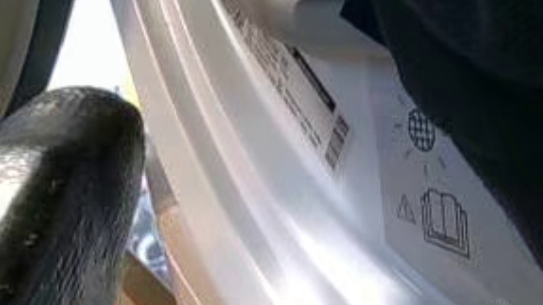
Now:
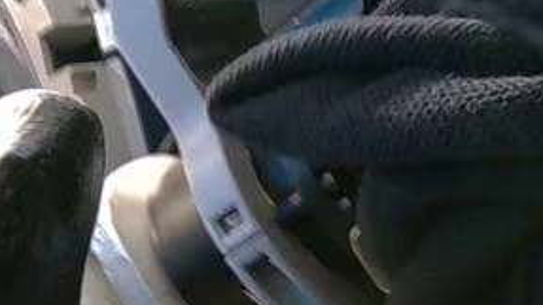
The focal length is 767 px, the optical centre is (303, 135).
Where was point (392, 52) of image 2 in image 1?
moved
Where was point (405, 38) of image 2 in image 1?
moved
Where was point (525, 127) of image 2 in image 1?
moved
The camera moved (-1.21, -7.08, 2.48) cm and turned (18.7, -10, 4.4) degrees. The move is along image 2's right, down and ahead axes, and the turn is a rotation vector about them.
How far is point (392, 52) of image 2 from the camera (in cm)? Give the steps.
Same point in image 1: it moved, so can't triangulate
Depth ~ 8.7 cm
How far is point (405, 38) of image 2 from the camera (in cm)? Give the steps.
Same point in image 1: it moved, so can't triangulate
Depth ~ 8.5 cm
